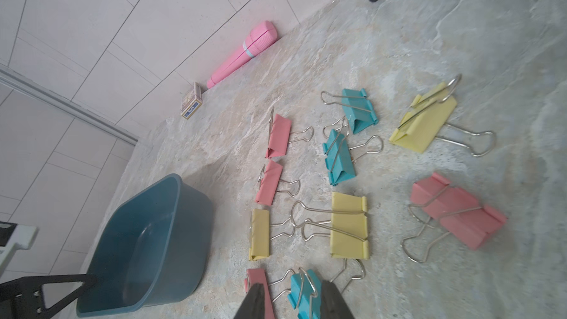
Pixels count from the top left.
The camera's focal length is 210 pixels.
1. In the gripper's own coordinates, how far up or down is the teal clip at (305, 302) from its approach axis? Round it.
3 inches down
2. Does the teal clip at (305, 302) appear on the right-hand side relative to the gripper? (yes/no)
yes
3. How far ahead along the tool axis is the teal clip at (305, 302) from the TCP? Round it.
2 inches
